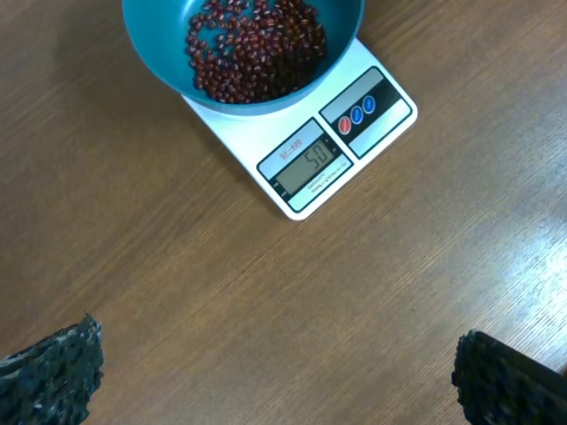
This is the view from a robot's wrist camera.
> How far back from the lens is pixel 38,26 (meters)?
Approx. 0.375 m.
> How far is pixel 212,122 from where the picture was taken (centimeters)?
Approx. 33.7 cm.
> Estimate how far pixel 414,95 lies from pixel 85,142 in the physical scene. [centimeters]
Approx. 31.2 cm.
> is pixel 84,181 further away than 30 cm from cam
Yes.
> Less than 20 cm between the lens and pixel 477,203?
No.
